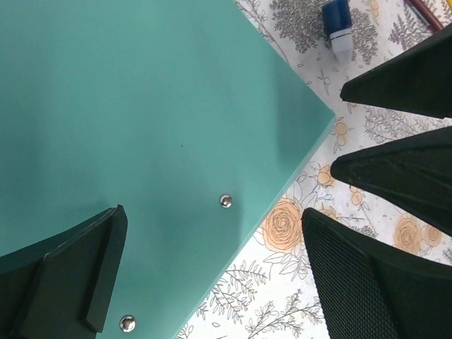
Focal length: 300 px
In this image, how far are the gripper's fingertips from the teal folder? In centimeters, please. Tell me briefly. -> The teal folder is 8.9cm away.
